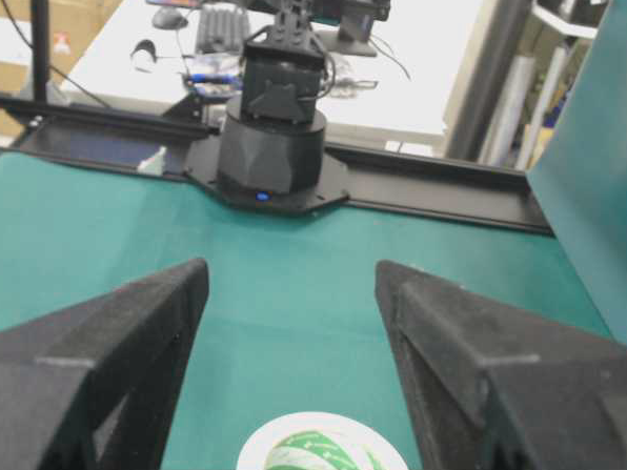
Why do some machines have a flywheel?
A heavy spinning flywheel stores energy and helps keep the machine's motion smooth.
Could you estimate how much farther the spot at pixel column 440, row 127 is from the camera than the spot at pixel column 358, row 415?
74.9 centimeters
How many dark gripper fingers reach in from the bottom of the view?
Two
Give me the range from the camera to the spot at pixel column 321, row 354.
57.6 centimeters
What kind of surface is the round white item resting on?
It is resting on a plain teal-green surface.
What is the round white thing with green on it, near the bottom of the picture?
A white plate or bowl holding something green
